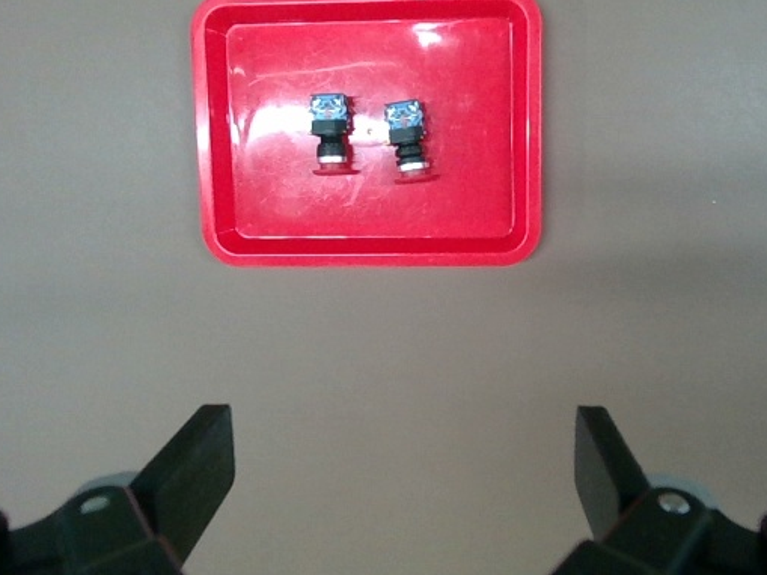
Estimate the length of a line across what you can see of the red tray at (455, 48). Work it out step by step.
True span ≈ 33.0 cm
Edge pixels: (197, 128), (539, 124)
Span in pixels = √((539 - 197)² + (128 - 124)²) = 342 px
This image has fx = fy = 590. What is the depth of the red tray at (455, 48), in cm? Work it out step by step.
Depth = focal length × true span / span in pixels = 590 × 33.0 / 342 = 56.9 cm
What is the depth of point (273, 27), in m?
0.58
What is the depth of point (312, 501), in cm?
63.8
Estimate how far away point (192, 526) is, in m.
0.13
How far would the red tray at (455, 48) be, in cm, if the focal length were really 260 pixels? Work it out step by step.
Depth = focal length × true span / span in pixels = 260 × 33.0 / 342 = 25.1 cm
